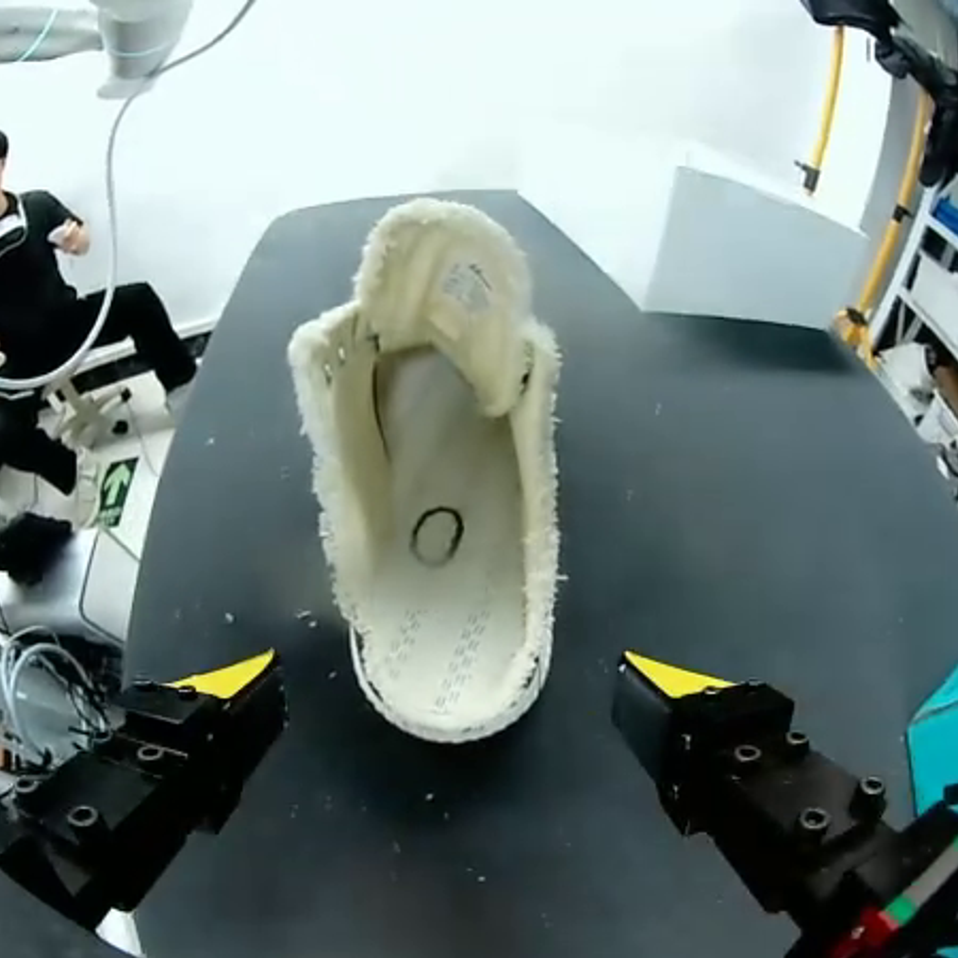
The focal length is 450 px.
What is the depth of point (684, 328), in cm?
32.8
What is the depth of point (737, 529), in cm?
21.5
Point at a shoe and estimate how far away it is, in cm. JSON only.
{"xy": [424, 382], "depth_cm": 26.8}
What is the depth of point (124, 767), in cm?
5.2
